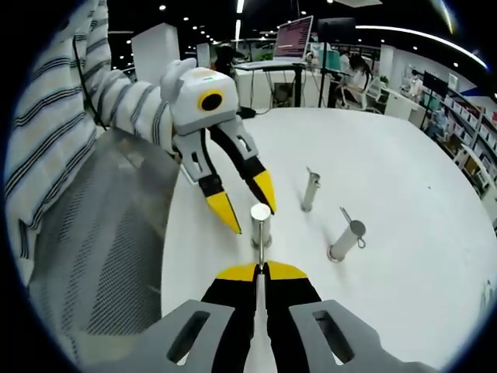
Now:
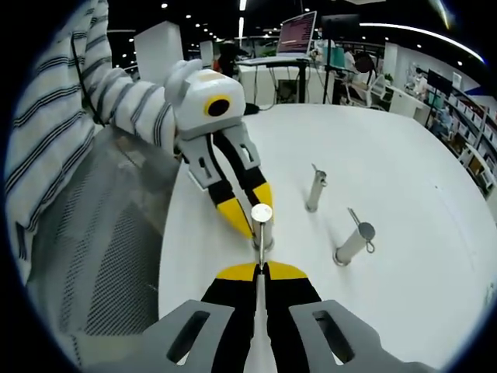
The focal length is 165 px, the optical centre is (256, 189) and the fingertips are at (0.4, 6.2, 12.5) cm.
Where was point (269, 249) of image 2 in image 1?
[266, 247]
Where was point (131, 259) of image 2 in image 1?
[132, 260]
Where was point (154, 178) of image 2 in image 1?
[153, 179]
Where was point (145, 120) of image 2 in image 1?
[144, 119]
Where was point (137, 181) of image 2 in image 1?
[136, 181]
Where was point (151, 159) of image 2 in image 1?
[151, 161]
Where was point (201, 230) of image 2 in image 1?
[201, 231]
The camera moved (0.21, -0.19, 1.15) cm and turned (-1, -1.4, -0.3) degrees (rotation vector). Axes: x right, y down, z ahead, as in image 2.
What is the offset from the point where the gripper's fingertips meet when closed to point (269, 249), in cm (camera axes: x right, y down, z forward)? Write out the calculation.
Match in image 1: (266, 247)
Lens distortion: small
Without the rotation = (266, 247) rotated by (1, 1.4, 0.3) degrees = (270, 244)
Disparity in y = 244 - 249 = -5 px, too small to triangulate
Depth by eye ≈ 18.4 cm
Right of the camera ≈ 1.5 cm
Down from the camera ≈ 7.0 cm
Offset = (right, down, depth) - fingertips = (1.5, 7.0, 18.4) - (0.4, 6.2, 12.5) = (1.1, 0.8, 5.9) cm
Would the fingertips close on that exact spot? no
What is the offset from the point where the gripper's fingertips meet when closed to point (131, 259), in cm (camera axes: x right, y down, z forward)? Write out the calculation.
Match in image 1: (132, 260)
Lens distortion: too large to triangulate
Depth by eye ≈ 16.2 cm
Right of the camera ≈ -17.1 cm
Down from the camera ≈ 9.6 cm
Offset = (right, down, depth) - fingertips = (-17.1, 9.6, 16.2) - (0.4, 6.2, 12.5) = (-17.5, 3.4, 3.7) cm
Would the fingertips close on that exact spot? no
